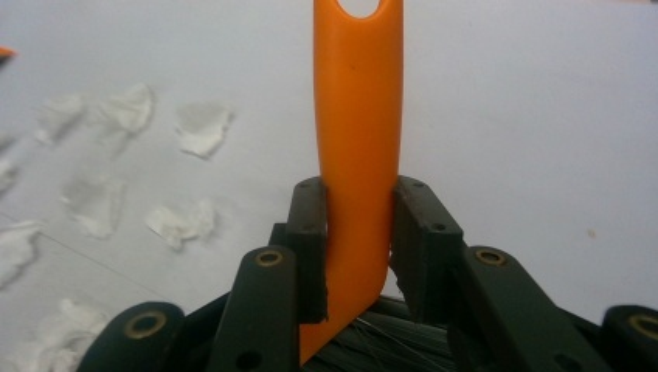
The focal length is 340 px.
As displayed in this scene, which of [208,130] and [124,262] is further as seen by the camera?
[208,130]

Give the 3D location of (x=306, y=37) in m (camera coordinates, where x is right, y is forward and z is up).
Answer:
(-0.018, 0.280, 0.124)

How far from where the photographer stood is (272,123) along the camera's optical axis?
24.2 cm

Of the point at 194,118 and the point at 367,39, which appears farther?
the point at 194,118

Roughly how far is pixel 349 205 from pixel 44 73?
39.0 cm

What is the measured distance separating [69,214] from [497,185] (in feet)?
0.929

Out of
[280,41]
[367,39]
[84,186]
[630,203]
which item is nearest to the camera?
[367,39]

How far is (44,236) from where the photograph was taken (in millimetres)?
229

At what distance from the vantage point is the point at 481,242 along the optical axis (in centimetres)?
17.8

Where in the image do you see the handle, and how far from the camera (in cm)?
(357,117), 8.7 cm

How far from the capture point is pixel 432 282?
3.04 inches

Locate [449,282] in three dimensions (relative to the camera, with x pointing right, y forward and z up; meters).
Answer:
(0.028, 0.077, -0.022)

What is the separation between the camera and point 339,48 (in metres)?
0.082

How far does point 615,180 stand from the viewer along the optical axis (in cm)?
18.0

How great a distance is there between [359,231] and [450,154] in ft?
0.426

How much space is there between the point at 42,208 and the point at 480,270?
0.296 m

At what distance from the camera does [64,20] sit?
1.234 feet

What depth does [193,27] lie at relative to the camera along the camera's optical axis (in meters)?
0.320
